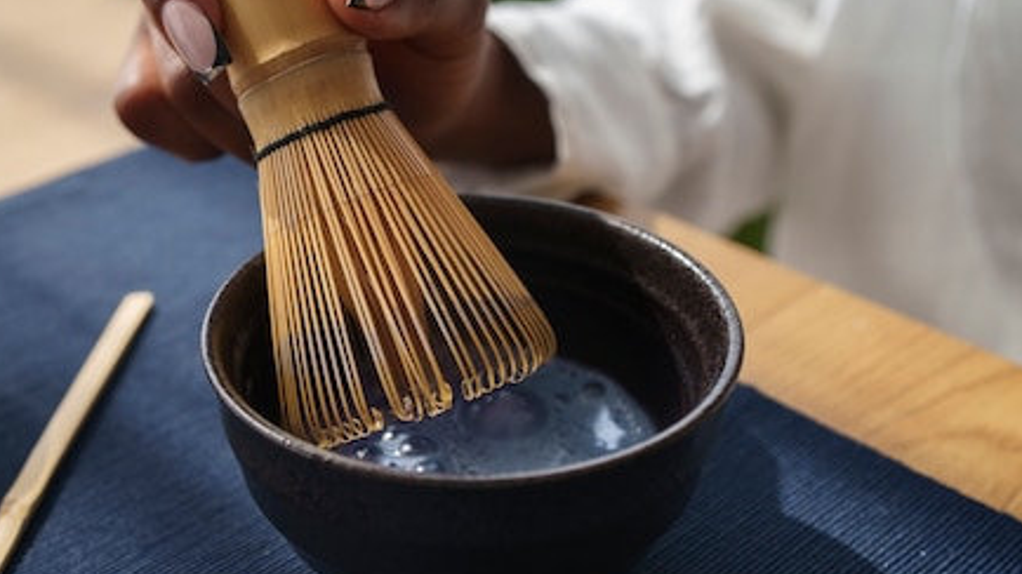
> Looking at this photo, what's the depth of the bamboo matcha whisk @ (356, 212)? Give it in cm.
~41.0 cm
> Looking at this photo, what's the depth of the black thread on whisk @ (319, 128)? Give it in cm.
~41.3 cm
> Looking at this photo, what's the depth of the dark ceramic bowl @ (505, 514)? Give it in cm.
~36.4 cm
> Looking at this photo, what's the depth of the spot at (458, 269)? Give it in cm.
~41.5 cm
> Looking at this photo, what's the depth of the spot at (366, 149)? Give it in cm.
~41.4 cm
